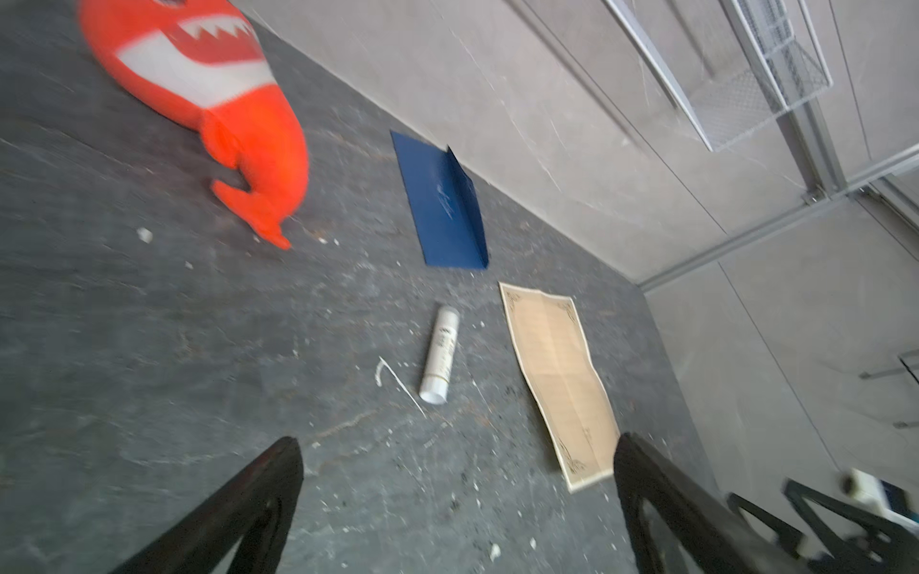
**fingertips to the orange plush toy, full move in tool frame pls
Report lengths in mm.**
198 mm to the left / 117 mm up / 215 mm forward.

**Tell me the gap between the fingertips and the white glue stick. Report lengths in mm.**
Around 229 mm.

